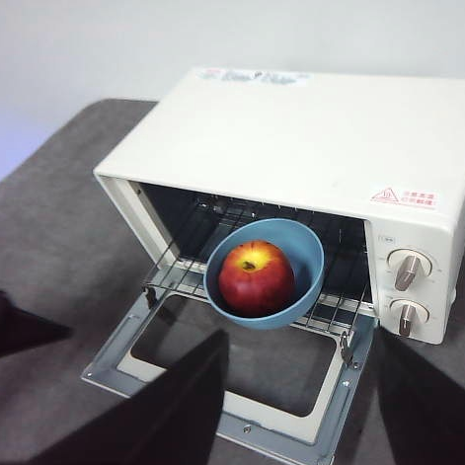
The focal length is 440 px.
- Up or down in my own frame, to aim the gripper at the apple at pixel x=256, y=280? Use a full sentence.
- To aim directly at the apple at pixel x=256, y=280, the end effector must shift, in its own frame, down.
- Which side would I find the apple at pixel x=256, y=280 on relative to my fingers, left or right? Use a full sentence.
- Relative to the end effector, the apple at pixel x=256, y=280 falls on the left.
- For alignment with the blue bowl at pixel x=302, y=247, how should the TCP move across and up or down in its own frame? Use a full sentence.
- The in-plane displacement from the gripper axis to the blue bowl at pixel x=302, y=247 amounts to 0.004 metres right and 0.097 metres down.
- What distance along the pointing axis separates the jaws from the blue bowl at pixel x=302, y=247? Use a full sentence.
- Moving straight along its axis, the tool tip reaches the level of the blue bowl at pixel x=302, y=247 after 0.300 metres.
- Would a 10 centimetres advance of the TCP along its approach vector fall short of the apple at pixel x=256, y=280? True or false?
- true
